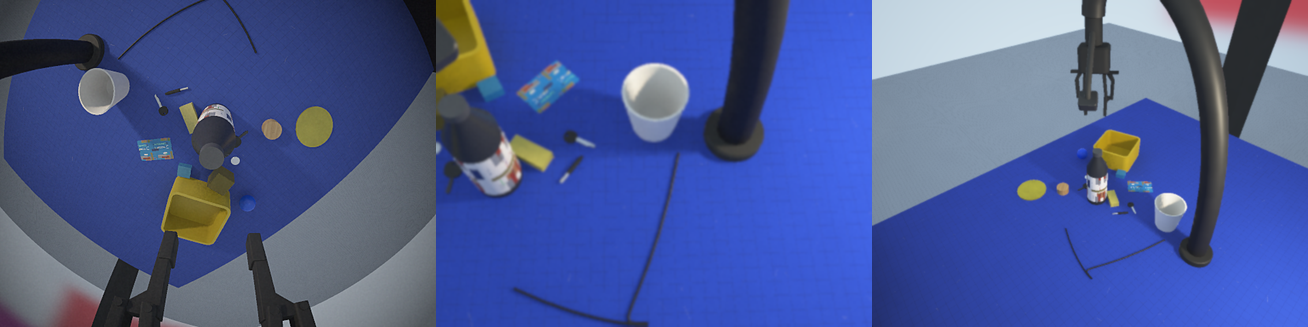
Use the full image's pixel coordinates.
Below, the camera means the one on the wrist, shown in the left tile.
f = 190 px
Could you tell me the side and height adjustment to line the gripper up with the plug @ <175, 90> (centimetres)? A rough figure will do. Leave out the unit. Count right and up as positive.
-8, 5
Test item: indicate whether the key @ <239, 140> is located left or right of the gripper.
right
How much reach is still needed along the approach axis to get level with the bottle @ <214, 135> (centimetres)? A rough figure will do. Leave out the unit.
15
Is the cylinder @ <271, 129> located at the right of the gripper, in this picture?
yes
